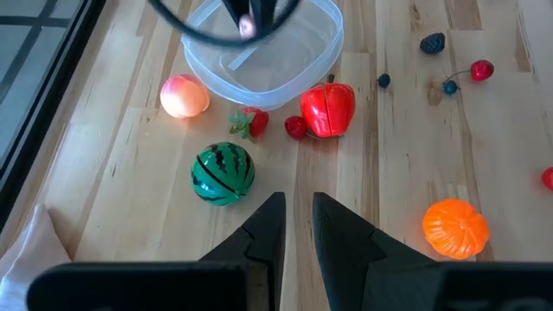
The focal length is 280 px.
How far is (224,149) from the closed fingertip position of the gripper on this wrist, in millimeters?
166

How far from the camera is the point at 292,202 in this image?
29.2 centimetres

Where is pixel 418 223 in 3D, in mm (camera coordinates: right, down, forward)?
(138, 64, 274)

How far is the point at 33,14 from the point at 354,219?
8.032ft

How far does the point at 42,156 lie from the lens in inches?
13.24

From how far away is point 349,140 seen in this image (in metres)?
0.312

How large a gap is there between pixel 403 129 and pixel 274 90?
15.5 cm

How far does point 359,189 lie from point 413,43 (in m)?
0.209

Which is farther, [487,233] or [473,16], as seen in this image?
[473,16]

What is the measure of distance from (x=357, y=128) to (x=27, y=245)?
1.140 feet

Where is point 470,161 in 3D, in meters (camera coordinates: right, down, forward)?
(0.202, 0.004, 0.292)

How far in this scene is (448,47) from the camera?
34.7 cm

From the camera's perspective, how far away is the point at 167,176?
314mm

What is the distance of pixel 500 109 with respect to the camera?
1.022ft

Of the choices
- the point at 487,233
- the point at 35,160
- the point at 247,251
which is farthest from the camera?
the point at 35,160

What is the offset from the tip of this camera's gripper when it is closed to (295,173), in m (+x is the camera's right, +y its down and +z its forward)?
(0.008, -0.003, 0.194)

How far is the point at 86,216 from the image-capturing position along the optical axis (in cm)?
30.4

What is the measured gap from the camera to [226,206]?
11.64 inches

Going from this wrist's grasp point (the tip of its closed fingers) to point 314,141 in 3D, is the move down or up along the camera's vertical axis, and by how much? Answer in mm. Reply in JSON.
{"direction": "up", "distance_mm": 38}

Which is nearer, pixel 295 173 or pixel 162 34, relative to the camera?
pixel 295 173

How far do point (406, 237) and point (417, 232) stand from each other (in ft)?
0.040

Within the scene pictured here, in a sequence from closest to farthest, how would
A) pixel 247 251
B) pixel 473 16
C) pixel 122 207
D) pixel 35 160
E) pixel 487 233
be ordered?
pixel 247 251 → pixel 487 233 → pixel 122 207 → pixel 35 160 → pixel 473 16

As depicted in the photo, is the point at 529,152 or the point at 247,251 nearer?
the point at 247,251

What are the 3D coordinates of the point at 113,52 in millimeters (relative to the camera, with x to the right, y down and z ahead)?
(-232, -149, 390)

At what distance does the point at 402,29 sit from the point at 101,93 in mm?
403

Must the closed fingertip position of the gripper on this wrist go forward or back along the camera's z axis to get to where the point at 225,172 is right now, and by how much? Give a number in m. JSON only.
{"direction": "forward", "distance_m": 0.141}

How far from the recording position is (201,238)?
286 millimetres
